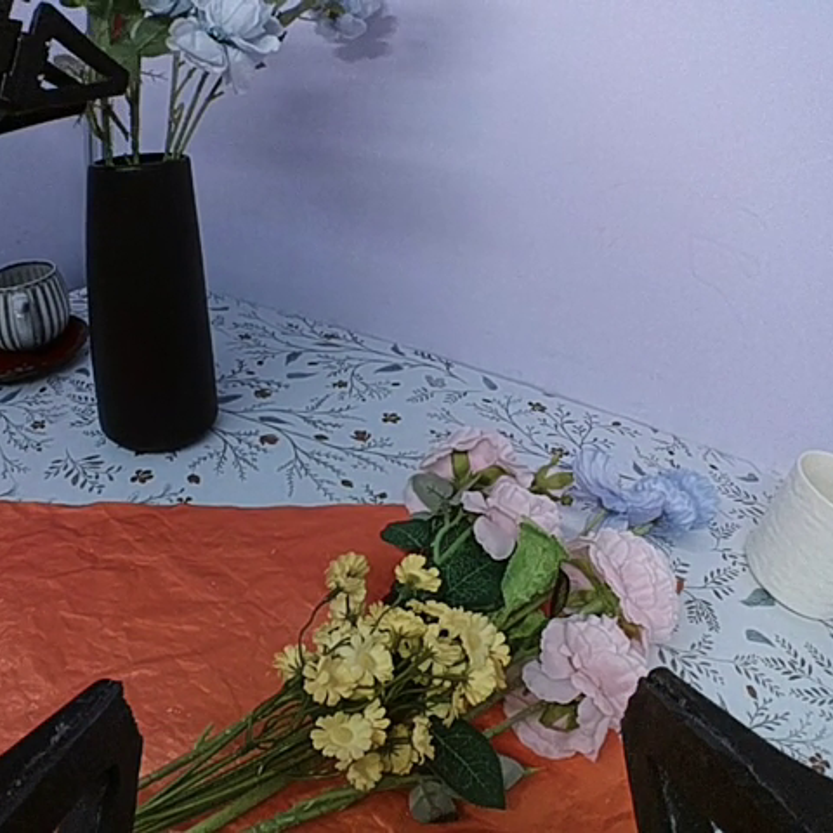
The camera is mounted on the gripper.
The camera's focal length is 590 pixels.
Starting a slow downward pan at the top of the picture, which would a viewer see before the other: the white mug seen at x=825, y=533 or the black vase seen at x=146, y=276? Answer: The black vase
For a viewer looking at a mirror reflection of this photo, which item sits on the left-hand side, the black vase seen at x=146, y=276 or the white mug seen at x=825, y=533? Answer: The white mug
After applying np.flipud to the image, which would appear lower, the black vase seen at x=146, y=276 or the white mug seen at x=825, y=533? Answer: The black vase
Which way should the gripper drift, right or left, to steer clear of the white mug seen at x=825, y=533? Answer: Left
